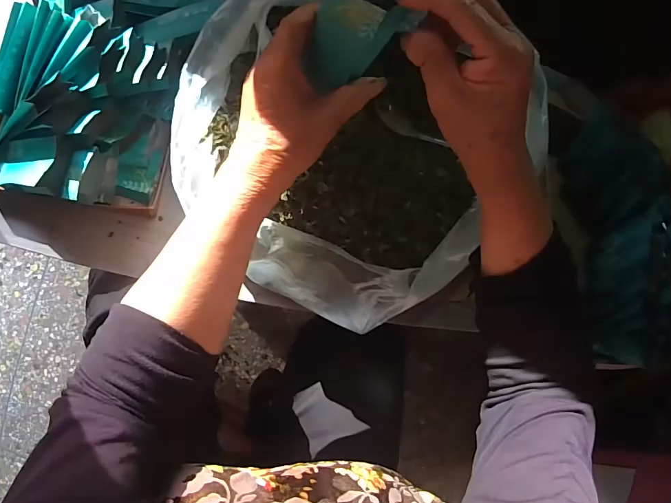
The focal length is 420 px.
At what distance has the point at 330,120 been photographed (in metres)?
0.28

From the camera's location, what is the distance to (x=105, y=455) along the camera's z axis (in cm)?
20.1

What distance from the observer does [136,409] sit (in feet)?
0.80

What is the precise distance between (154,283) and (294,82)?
0.544 ft

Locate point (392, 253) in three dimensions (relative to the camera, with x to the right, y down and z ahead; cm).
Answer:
(5.5, 0.2, 40.6)

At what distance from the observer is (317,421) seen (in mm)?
461

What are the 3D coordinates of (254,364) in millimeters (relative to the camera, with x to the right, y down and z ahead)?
(-175, 260, 934)

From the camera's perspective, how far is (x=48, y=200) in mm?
372

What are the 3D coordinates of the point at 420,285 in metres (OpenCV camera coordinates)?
(0.081, 0.033, 0.395)

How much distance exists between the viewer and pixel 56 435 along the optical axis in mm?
201

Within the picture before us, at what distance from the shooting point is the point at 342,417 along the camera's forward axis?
457 mm

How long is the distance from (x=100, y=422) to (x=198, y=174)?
0.21 meters

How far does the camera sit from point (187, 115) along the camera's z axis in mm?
322

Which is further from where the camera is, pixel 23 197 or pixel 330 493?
pixel 23 197

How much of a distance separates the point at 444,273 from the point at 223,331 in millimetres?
222

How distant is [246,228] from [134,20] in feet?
1.02

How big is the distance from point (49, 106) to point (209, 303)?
9.33 inches

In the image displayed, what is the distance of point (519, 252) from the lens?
26.3 cm

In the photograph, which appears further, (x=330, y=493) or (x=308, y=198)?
(x=308, y=198)

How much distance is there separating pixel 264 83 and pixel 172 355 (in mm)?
191
